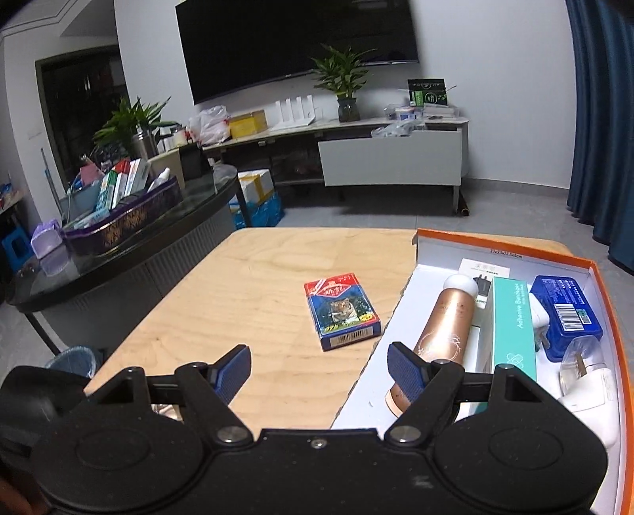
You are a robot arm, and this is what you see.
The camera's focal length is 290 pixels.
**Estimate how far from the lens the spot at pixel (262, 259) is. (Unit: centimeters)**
Its depth is about 44.0cm.

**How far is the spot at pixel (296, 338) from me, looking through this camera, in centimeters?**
About 29.5cm from the camera.

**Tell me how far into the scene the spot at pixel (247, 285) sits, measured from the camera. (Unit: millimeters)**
It's about 387mm away.

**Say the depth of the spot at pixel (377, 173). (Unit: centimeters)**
It's roughly 119.8cm from the lens.

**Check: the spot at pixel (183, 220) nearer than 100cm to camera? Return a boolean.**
True

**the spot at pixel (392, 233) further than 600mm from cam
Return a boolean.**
False

